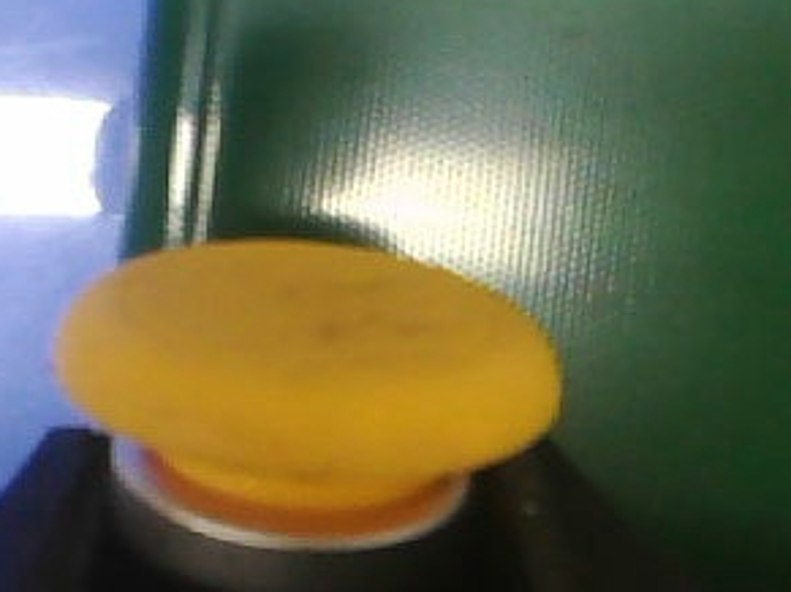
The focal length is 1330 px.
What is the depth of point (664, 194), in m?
0.157
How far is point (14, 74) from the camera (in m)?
0.218
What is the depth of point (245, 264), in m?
0.130
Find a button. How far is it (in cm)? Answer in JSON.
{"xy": [305, 359], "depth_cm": 10.9}
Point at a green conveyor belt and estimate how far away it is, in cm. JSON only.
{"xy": [724, 408], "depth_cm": 15.7}
